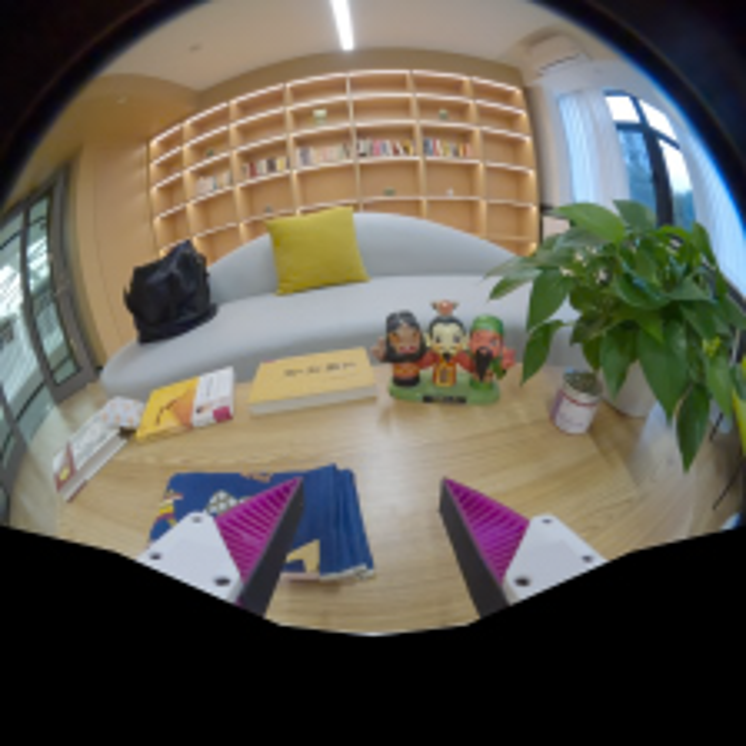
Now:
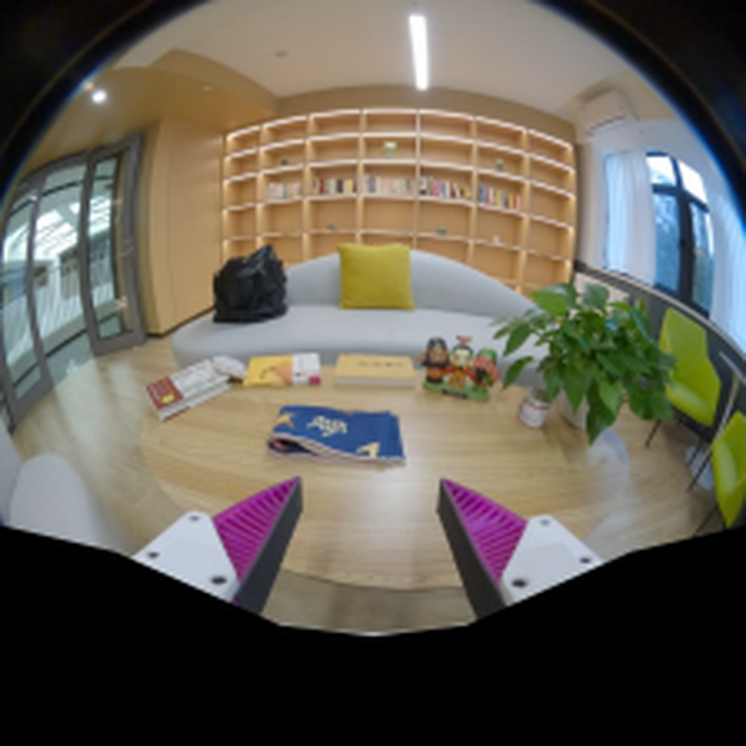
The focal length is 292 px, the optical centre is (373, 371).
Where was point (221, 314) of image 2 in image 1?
[143, 333]
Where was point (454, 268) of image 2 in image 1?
[409, 223]
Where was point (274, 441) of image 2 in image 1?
hidden
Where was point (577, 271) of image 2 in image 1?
[544, 215]
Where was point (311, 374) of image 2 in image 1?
[218, 406]
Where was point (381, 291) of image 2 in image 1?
[324, 265]
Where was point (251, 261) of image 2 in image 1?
[164, 263]
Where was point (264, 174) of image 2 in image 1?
[191, 171]
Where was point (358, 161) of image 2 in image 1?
[287, 136]
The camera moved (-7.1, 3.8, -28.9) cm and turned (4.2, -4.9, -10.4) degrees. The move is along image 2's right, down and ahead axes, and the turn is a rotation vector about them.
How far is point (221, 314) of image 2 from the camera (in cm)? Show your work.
Match in image 1: (143, 333)
Lens distortion: too large to triangulate
Depth by eye ≈ 126.5 cm
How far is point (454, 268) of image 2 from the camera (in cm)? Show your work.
Match in image 1: (409, 223)
Lens distortion: too large to triangulate
Depth by eye ≈ 162.3 cm
